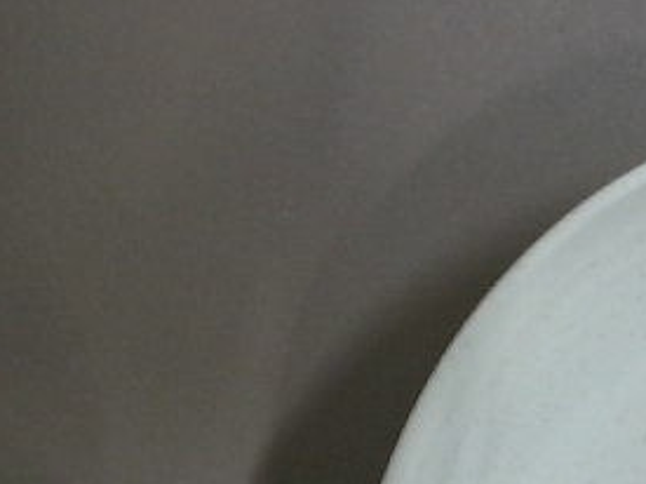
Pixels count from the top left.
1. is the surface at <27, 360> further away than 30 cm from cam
No
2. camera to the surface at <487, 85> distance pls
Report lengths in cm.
Roughly 20.1 cm.
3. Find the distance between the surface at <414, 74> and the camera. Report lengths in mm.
About 197 mm.
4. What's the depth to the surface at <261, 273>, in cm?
Estimated at 18.9 cm.
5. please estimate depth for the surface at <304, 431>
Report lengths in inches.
I'd estimate 7.5 in.
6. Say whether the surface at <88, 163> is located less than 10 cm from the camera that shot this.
No
